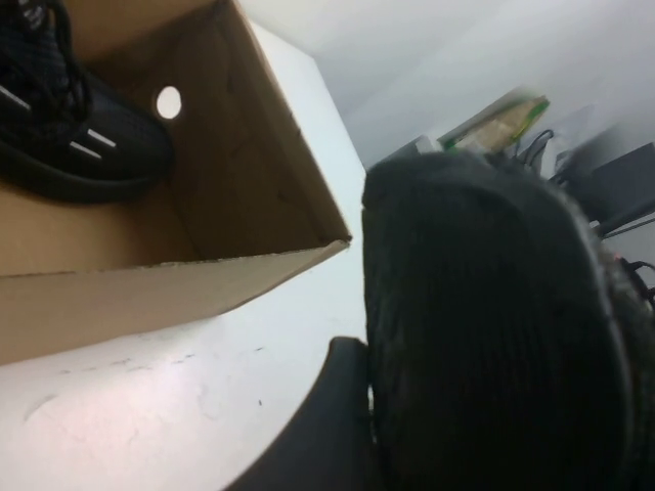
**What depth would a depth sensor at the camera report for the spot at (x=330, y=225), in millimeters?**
Roughly 428 millimetres.

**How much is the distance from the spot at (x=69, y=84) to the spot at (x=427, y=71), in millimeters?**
Roughly 875 millimetres.

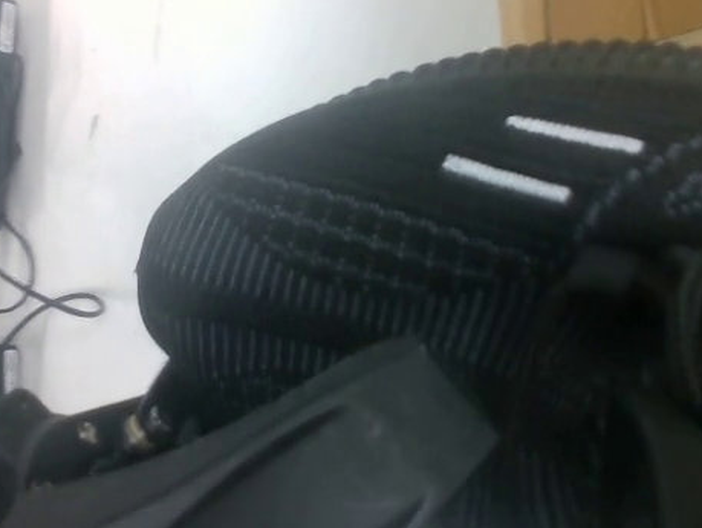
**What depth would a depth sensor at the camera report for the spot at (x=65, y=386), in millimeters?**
Roughly 719 millimetres.

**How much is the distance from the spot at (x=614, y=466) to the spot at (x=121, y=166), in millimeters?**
Roughly 624 millimetres.

